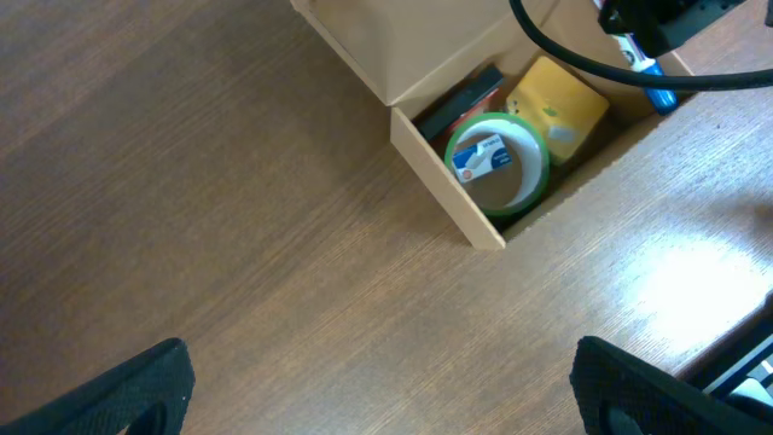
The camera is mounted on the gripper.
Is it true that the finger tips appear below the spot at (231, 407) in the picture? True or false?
False.
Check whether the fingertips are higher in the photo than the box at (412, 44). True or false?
False.
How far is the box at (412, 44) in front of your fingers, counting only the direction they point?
Approx. 254 mm.
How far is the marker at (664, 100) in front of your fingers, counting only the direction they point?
Approx. 241 mm.
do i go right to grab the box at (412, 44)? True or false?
True.
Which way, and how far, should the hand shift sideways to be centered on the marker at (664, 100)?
Best guess: 215 mm to the right.
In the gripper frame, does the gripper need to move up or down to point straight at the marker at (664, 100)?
Move the gripper up.
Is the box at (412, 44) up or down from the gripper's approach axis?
It's up.
